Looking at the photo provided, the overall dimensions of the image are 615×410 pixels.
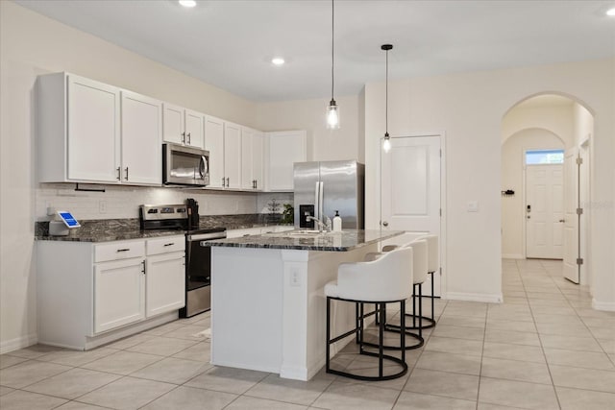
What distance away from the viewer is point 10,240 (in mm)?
3652

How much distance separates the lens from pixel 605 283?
5070 millimetres

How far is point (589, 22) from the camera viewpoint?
4.10 meters

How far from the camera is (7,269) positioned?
3633mm

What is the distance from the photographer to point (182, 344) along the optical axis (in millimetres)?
3826

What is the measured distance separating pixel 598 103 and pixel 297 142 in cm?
383

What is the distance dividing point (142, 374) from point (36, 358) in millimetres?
989

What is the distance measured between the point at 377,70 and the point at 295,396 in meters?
4.03

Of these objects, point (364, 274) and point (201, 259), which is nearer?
point (364, 274)

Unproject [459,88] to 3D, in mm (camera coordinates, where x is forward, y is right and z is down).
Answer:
(5617, 1885, -1439)

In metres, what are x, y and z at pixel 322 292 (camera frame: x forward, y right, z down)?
(3.28, 0.11, 0.63)

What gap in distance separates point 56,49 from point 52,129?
795mm

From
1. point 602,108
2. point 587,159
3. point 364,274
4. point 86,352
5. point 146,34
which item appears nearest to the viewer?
point 364,274

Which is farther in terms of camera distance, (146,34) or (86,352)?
(146,34)

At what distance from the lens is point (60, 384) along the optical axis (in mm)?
2949

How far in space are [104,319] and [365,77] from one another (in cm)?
409

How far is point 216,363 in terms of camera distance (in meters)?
3.28

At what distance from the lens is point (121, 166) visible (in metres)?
4.25

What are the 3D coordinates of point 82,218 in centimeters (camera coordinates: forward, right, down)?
(422, -210, 13)

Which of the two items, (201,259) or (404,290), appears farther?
(201,259)

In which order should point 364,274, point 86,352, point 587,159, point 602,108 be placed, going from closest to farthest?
point 364,274 < point 86,352 < point 602,108 < point 587,159

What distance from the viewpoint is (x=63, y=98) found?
147 inches

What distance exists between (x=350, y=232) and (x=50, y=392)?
2.58 metres
